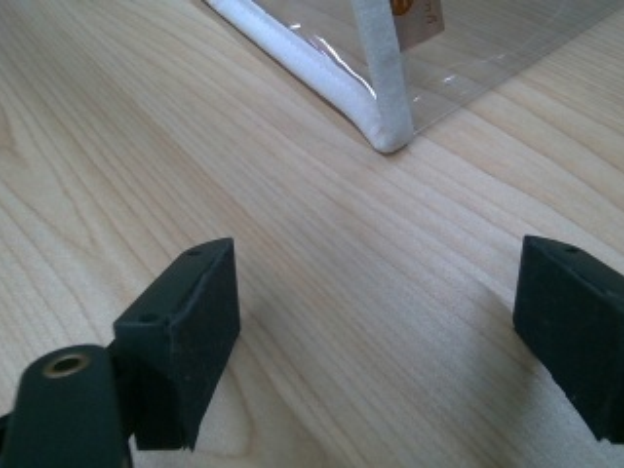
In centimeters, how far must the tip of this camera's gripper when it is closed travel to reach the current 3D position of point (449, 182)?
3.4

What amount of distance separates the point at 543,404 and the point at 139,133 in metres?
0.137

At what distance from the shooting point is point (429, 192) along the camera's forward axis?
0.122m

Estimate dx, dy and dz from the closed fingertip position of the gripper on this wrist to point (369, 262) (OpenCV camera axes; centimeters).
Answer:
(-0.2, 0.1, 0.0)

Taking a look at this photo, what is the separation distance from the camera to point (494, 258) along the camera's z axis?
0.360 feet

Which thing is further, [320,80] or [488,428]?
[320,80]

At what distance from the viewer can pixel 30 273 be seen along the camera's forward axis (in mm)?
116

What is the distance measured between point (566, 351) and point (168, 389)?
2.55 inches

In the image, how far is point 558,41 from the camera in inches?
6.00

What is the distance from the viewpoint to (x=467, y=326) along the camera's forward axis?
10.1cm

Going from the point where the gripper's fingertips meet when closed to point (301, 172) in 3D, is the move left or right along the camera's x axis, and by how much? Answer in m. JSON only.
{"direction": "left", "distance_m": 0.020}

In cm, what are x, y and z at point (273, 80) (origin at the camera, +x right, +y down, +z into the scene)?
(-1.3, -5.3, 14.9)

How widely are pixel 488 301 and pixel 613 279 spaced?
4.1cm

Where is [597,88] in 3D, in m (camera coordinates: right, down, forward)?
(0.099, -0.050, 0.139)

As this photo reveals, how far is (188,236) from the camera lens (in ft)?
0.390

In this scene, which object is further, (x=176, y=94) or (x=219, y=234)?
(x=176, y=94)

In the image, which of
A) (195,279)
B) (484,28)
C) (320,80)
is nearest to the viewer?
(195,279)

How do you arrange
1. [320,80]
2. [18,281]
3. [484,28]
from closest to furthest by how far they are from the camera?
[18,281] → [320,80] → [484,28]

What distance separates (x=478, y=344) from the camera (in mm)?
99

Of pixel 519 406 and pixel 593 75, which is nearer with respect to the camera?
pixel 519 406

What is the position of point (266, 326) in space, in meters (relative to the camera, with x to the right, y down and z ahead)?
(-0.011, 0.023, 0.104)

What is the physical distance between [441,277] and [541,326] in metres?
0.033

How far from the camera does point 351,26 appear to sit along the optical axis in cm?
16.2

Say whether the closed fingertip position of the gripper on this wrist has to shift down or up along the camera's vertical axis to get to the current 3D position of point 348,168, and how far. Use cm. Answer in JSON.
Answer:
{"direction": "up", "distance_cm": 2.6}

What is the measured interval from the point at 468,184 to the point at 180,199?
0.084 meters

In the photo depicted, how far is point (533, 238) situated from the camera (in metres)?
0.080

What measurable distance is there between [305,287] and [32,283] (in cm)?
7.1
